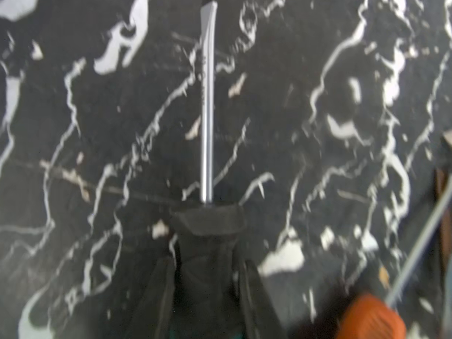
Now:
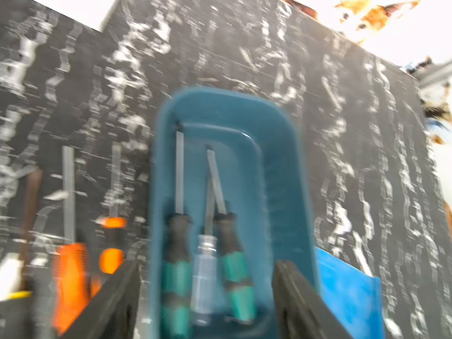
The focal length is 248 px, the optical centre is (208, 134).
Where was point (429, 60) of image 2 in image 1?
out of view
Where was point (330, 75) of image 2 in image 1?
out of view
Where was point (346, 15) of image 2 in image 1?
out of view
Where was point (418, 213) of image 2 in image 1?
out of view
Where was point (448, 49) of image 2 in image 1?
out of view
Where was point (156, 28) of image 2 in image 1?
out of view
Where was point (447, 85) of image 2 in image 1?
out of view
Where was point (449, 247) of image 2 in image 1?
out of view
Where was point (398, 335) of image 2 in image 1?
out of view
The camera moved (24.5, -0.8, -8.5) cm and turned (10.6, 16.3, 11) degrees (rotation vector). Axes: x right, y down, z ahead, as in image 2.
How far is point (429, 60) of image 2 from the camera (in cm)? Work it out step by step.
Match in image 1: out of view, so can't triangulate
Depth ≈ 56.4 cm
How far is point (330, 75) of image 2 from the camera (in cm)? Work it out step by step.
Match in image 1: out of view, so can't triangulate
Depth ≈ 44.3 cm
